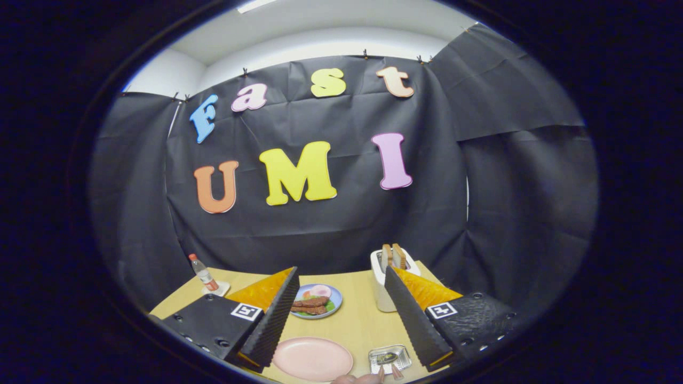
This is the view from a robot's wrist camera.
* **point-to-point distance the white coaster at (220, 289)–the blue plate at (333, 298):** 48.1cm
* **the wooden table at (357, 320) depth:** 37.9cm
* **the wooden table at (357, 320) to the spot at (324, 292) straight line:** 18.1cm
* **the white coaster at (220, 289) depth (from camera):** 44.5cm
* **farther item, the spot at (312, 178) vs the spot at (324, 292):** the spot at (312, 178)
